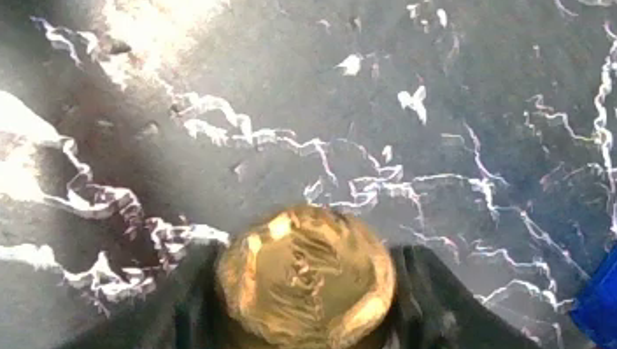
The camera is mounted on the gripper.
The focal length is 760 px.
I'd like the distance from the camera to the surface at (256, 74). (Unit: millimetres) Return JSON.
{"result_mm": 215}
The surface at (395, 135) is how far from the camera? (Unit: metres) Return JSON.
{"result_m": 0.259}
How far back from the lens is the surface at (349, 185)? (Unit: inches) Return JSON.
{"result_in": 10.3}
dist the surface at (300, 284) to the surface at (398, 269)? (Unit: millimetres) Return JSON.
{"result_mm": 18}
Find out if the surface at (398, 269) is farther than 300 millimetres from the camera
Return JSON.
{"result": false}
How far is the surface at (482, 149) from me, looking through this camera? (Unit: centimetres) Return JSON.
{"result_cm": 28.9}
